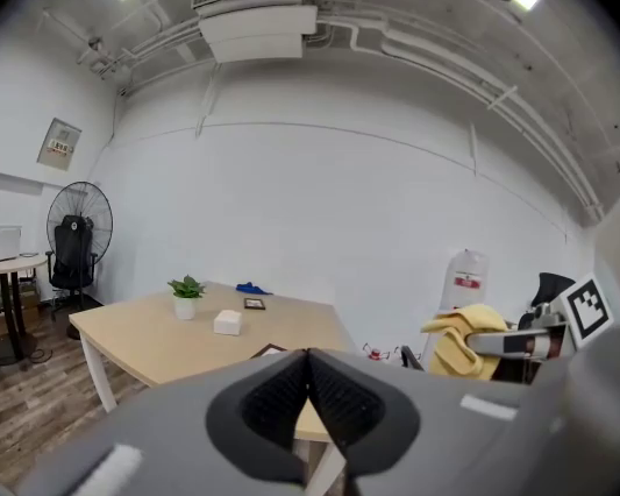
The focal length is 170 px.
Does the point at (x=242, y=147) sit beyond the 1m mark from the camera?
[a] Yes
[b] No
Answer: a
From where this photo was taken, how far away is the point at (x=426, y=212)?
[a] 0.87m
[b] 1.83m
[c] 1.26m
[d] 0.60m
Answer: c
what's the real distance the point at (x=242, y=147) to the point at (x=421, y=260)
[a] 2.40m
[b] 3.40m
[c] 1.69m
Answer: c
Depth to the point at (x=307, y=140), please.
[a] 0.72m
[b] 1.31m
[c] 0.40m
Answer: b
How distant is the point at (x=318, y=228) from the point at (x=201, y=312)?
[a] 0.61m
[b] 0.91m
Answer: b
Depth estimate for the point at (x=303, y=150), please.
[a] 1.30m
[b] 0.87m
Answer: a
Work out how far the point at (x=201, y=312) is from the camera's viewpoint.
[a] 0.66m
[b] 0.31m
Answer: a
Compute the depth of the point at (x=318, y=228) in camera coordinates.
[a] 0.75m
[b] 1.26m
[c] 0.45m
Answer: b
